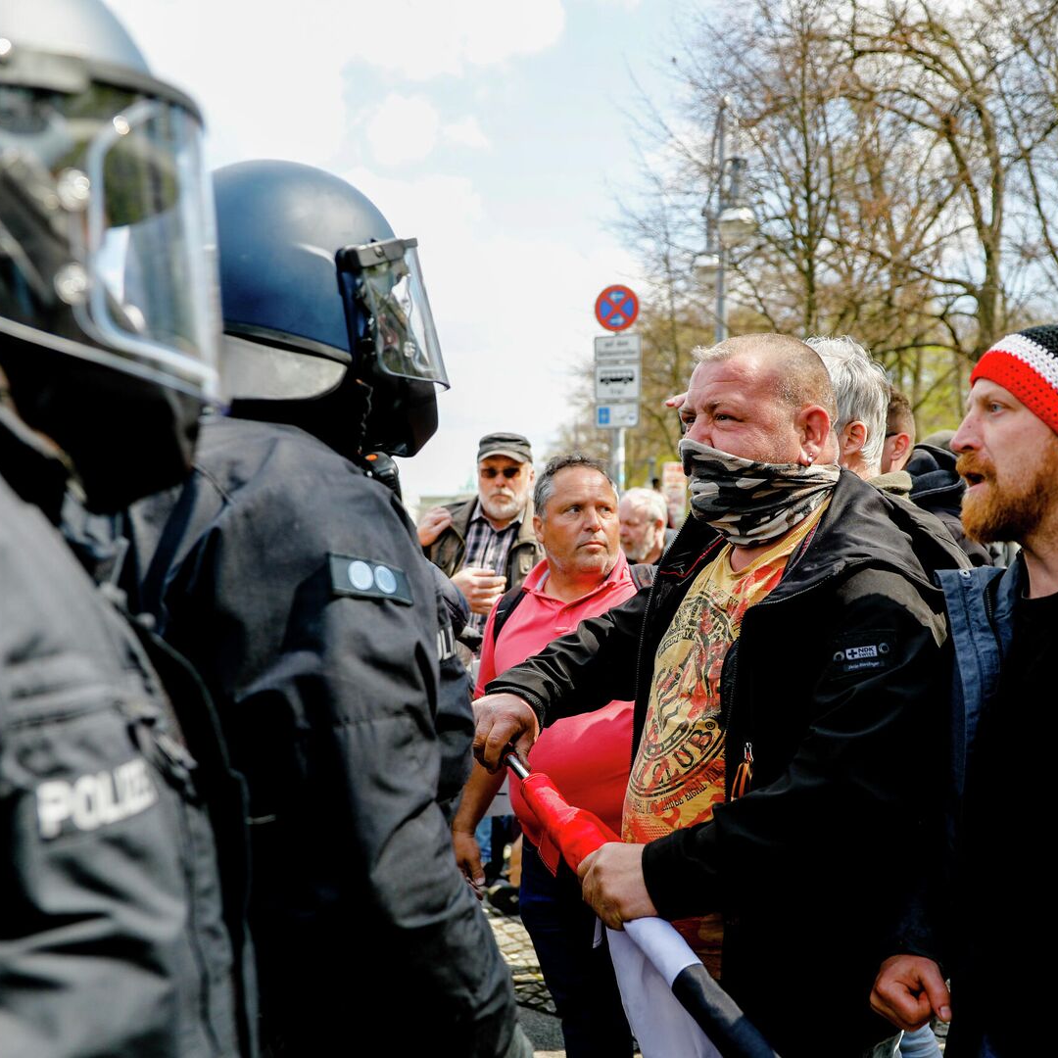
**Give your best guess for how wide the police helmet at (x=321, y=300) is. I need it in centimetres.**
About 27.7 cm

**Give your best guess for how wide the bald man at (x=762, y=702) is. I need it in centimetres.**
About 63.3 cm

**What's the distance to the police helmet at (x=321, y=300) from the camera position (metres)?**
About 1.677 m

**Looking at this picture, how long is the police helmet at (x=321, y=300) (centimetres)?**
About 39.5 cm

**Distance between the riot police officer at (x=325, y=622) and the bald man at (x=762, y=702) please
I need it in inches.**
About 30.7 in

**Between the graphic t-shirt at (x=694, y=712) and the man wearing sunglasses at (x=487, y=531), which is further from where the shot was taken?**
The man wearing sunglasses

